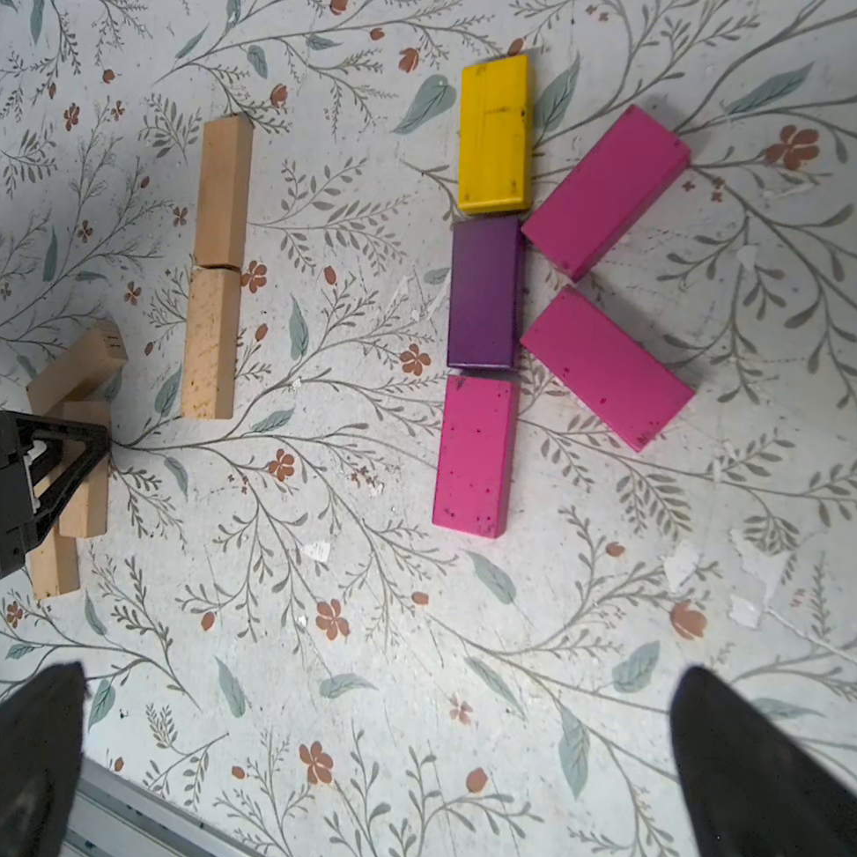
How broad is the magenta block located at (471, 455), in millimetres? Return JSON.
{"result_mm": 30}
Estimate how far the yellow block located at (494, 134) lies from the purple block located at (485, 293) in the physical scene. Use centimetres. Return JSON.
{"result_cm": 6.4}
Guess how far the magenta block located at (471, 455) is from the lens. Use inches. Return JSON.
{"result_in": 9.7}
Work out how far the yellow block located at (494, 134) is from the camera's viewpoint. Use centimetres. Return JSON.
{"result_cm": 25.3}
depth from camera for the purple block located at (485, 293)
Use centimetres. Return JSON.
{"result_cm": 25.0}
